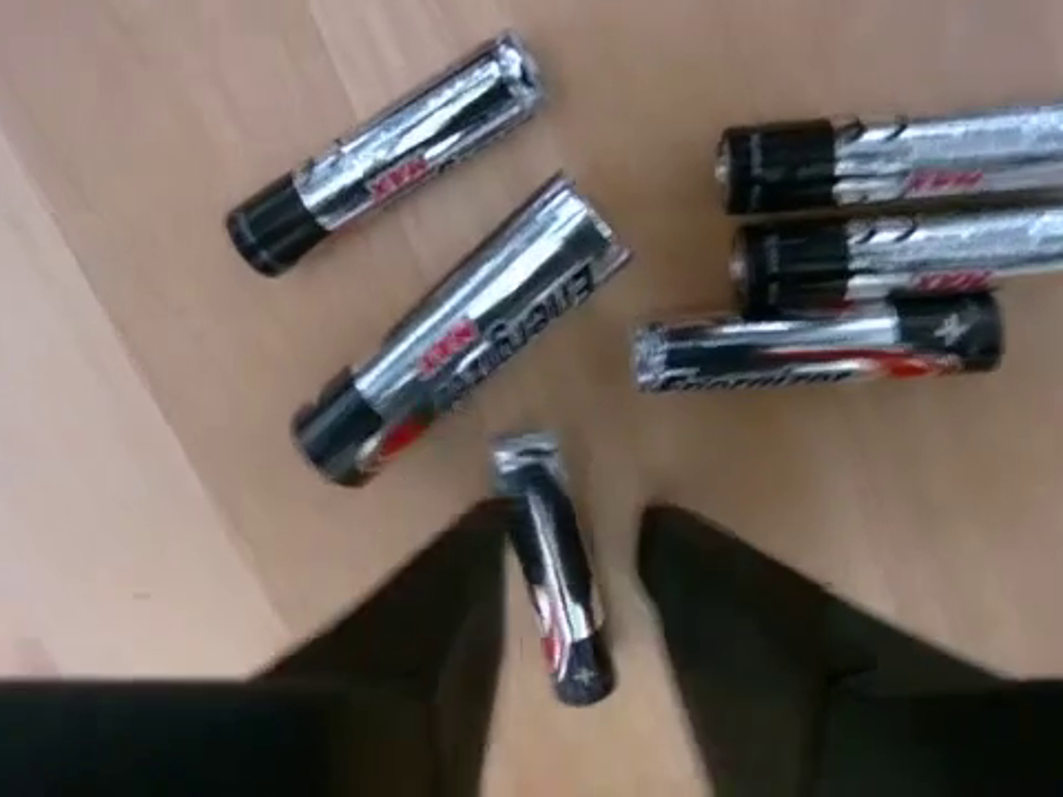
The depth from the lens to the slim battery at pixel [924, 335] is 8cm.
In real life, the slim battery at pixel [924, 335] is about 4cm long.
